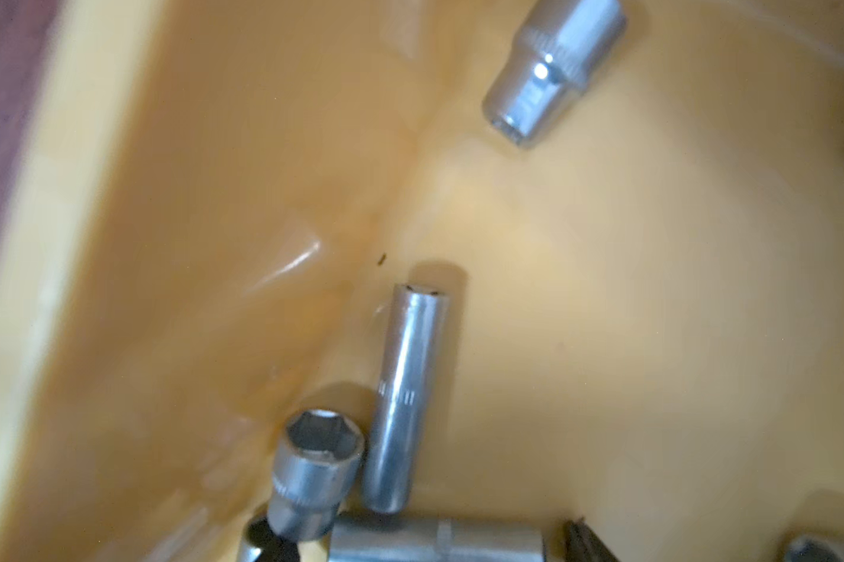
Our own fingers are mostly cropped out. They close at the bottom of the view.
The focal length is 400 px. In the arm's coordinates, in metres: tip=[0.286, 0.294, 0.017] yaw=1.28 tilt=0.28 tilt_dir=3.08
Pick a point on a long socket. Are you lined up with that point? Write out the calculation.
Long socket: pixel (436, 557)
Going straight down, the gripper lands at: (442, 554)
Gap right in the picture ≈ 0.000 m
Gap up in the picture ≈ 0.004 m
Picture right, in the arm's axes = (cos(yaw), sin(yaw)) = (cos(1.28), sin(1.28)) = (0.287, 0.958)
Picture up, in the arm's axes = (-sin(yaw), cos(yaw)) = (-0.958, 0.287)
Move = gap right · picture right + gap up · picture up = 0.000 · (0.287, 0.958) + 0.004 · (-0.958, 0.287) = (-0.004, 0.001) m
Goal = tip + move = (0.286, 0.294) + (-0.004, 0.001) = (0.282, 0.295) m
Distance to move = √((-0.004)² + 0.001²) = 0.004 m
Lined up (within 0.02 m)? 0.004 < 0.02, so yes
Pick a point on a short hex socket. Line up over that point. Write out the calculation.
Short hex socket: pixel (317, 475)
Going straight down, the gripper lands at: (442, 554)
Gap right in the picture ≈ -0.026 m
Gap up in the picture ≈ 0.023 m
Picture right, in the arm's axes = (cos(yaw), sin(yaw)) = (cos(1.28), sin(1.28)) = (0.287, 0.958)
Picture up, in the arm's axes = (-sin(yaw), cos(yaw)) = (-0.958, 0.287)
Move = gap right · picture right + gap up · picture up = -0.026 · (0.287, 0.958) + 0.023 · (-0.958, 0.287) = (-0.029, -0.018) m
Goal = tip + move = (0.286, 0.294) + (-0.029, -0.018) = (0.257, 0.276) m
Distance to move = √((-0.029)² + (-0.018)²) = 0.034 m
Lined up before the move (within 0.02 m)? 0.034 ≥ 0.02, so no
